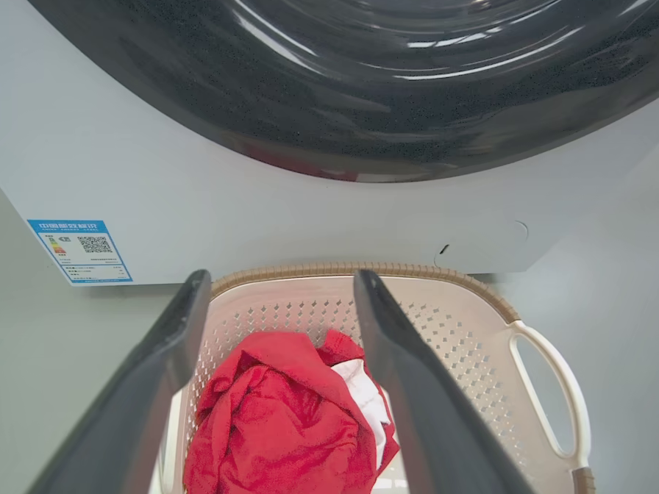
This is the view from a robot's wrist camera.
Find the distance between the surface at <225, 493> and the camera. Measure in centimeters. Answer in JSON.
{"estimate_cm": 23.0}
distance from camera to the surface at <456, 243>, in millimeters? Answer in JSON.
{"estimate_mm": 399}
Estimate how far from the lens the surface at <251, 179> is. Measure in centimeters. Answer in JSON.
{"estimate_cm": 29.1}
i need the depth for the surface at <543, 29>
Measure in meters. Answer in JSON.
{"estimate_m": 0.224}
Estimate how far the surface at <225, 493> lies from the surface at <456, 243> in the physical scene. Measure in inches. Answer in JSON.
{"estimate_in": 12.6}
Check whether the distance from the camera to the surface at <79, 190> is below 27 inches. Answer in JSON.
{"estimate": true}
